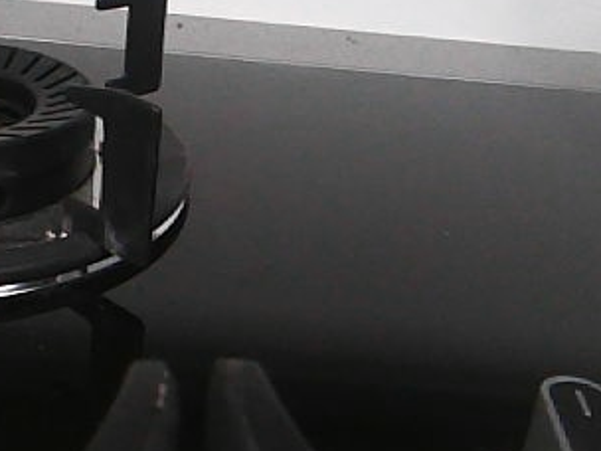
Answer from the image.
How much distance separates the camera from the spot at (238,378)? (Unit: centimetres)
9.9 centimetres

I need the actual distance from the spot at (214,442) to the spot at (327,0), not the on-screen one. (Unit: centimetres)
51.4 centimetres

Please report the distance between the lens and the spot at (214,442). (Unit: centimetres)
9.7 centimetres

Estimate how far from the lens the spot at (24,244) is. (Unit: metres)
0.285 metres

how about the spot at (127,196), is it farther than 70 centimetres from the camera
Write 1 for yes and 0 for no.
0

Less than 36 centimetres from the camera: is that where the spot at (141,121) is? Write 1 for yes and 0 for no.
1

